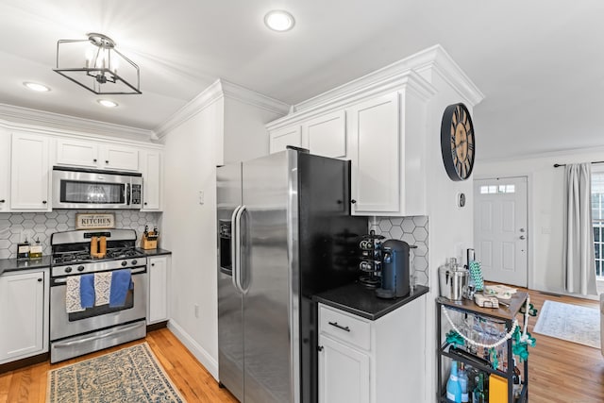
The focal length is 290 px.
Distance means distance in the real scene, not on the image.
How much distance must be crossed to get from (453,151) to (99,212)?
396 cm

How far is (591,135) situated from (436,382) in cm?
452

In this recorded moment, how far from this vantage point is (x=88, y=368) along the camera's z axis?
266 centimetres

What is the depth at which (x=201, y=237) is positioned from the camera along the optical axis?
284 centimetres

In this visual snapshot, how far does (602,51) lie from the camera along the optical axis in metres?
1.97

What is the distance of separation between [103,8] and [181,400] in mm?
2690

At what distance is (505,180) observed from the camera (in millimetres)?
5867

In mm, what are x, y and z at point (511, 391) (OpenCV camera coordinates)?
(1284, 1160, 1769)

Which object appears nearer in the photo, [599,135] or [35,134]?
[35,134]

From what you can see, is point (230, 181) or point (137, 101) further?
point (137, 101)

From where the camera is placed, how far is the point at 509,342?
177 cm

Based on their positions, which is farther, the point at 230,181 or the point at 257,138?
the point at 257,138

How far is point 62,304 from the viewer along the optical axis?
2824 millimetres

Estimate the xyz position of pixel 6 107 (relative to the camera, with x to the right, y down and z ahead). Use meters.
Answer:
(-3.08, -0.98, 3.01)

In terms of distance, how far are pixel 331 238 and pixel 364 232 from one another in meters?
0.42

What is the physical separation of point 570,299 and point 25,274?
7578 millimetres

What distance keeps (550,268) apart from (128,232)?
7097 millimetres

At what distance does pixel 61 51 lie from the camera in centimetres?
200

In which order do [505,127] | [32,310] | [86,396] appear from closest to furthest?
[86,396], [32,310], [505,127]

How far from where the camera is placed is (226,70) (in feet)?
7.59

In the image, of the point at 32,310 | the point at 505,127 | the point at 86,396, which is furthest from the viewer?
the point at 505,127

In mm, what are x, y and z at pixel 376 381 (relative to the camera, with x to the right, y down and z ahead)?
(398, 968, 1554)

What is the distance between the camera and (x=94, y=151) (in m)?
3.30
